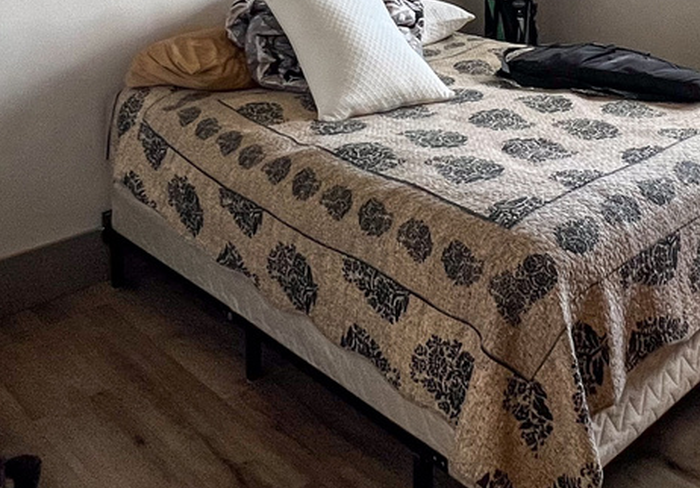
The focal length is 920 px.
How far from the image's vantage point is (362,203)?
212 centimetres

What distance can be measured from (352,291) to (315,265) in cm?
14

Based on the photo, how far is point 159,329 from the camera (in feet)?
9.61

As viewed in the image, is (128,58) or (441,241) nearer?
(441,241)

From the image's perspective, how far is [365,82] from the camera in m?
2.69

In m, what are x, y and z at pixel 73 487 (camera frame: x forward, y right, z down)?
(2.20, -0.64, 0.55)

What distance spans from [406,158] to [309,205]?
27cm

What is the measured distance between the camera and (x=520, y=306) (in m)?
1.78

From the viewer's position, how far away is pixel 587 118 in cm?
257

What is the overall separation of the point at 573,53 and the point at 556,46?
187 mm

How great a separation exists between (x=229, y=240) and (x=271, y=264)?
208 mm

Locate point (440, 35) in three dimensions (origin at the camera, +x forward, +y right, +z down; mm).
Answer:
(3530, 353, -816)

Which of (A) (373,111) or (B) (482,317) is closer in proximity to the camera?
(B) (482,317)

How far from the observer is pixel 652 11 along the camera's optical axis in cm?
393

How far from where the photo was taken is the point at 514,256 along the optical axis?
182 cm

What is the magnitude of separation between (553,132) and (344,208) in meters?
0.68

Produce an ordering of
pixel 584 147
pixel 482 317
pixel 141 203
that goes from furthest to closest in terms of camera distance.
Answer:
pixel 141 203 > pixel 584 147 > pixel 482 317

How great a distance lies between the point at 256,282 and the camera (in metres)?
2.36

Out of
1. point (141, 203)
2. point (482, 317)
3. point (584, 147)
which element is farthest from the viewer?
point (141, 203)

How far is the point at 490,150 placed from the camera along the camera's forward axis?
2329 mm

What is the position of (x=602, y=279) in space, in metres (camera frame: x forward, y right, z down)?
(1.87, 0.51, 0.07)

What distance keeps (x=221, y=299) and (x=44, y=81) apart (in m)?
0.98
